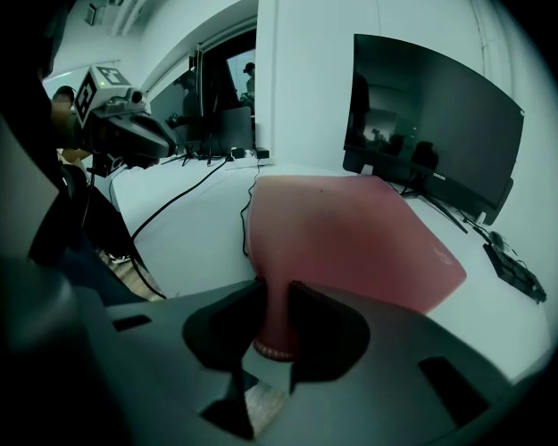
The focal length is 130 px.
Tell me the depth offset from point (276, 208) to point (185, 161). 410 mm
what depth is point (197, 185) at 335 mm
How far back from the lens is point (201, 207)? 283 mm
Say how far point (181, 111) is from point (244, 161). 485 mm
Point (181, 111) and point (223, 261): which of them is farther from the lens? point (181, 111)
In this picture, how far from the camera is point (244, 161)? 520 mm
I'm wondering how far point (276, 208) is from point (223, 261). 130 mm
